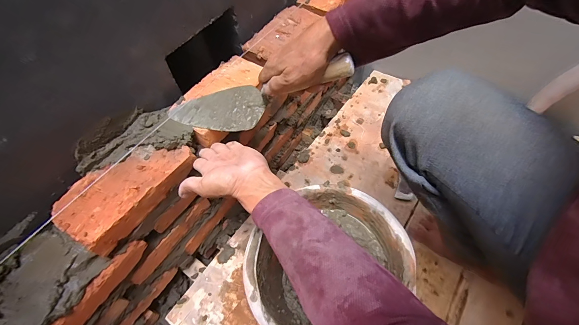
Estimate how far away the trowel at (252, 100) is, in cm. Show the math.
Edges: (171, 119), (353, 63)
Actual span ~ 29.9 cm
Span in pixels = sqrt((353 - 171)**2 + (119 - 63)**2) = 190 px
Focal length ~ 280 px
Depth = focal length * actual span / span in pixels = 280 * 29.9 / 190 = 44.1 cm
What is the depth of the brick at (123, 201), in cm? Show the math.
Edges: (85, 248), (187, 146)
Actual span ~ 21.7 cm
Span in pixels = sqrt((187 - 85)**2 + (248 - 146)**2) = 144 px
Depth = focal length * actual span / span in pixels = 280 * 21.7 / 144 = 42.2 cm
